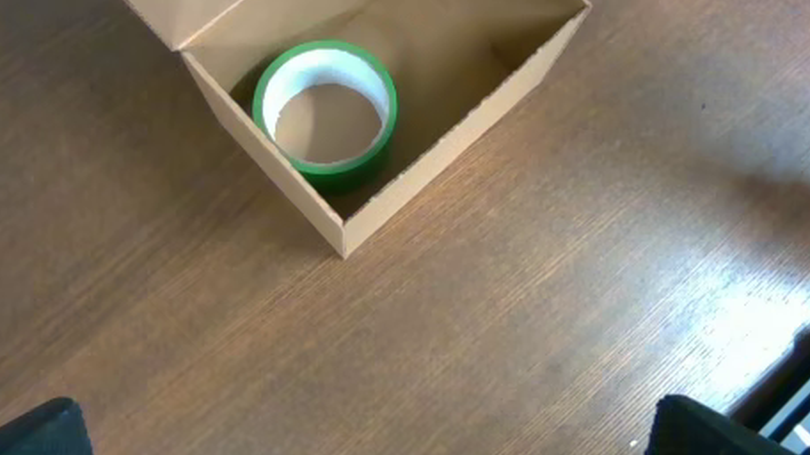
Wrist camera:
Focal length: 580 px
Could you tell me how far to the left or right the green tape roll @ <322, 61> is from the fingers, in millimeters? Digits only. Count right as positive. -37
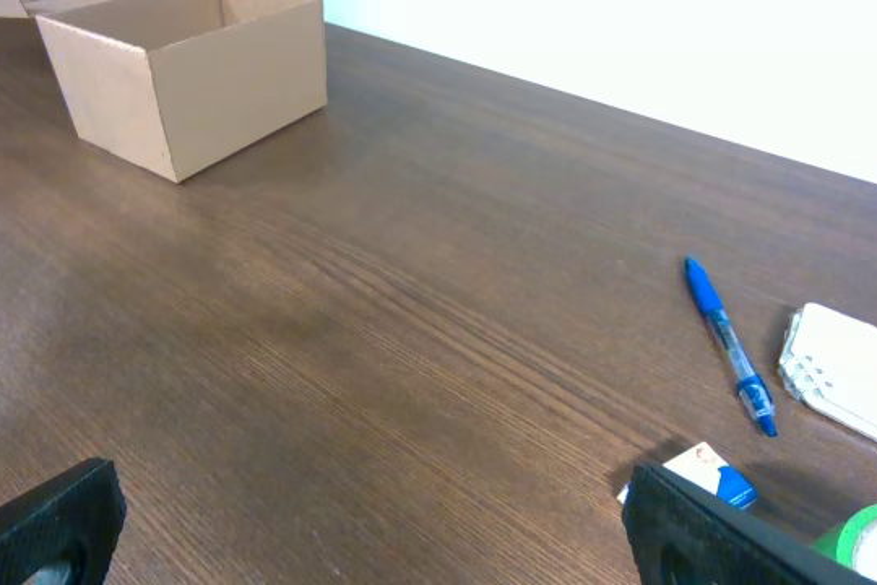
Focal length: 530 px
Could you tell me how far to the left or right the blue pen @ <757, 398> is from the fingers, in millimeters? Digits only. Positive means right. +205
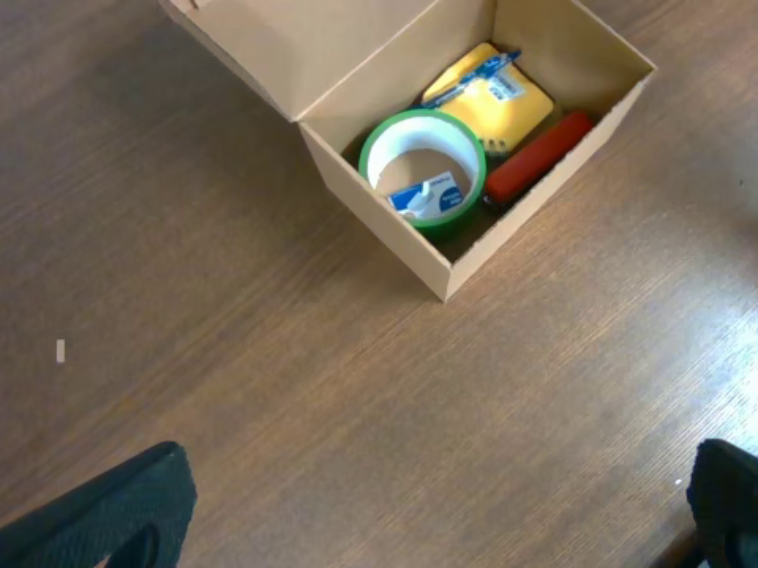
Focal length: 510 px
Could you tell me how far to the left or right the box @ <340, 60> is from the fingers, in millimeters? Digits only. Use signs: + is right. -69
